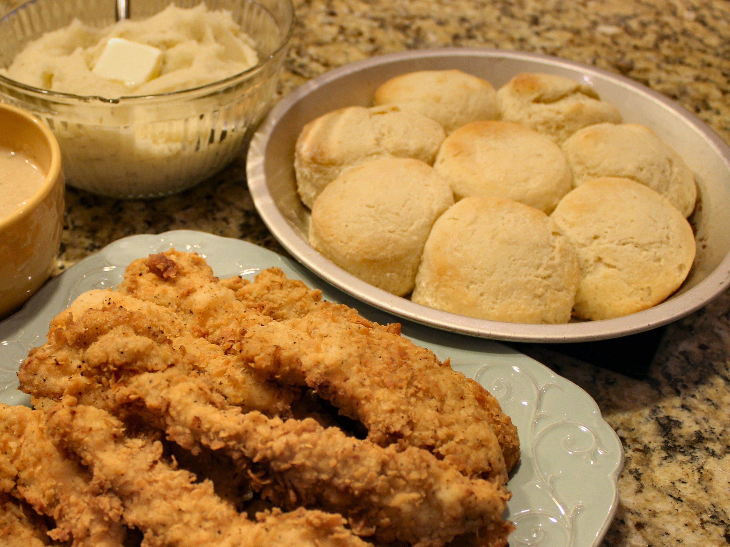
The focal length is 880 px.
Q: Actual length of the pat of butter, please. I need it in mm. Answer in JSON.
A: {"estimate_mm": 36}
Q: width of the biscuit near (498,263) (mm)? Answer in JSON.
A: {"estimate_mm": 76}
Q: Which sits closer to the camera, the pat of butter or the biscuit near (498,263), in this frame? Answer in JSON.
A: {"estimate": "biscuit"}
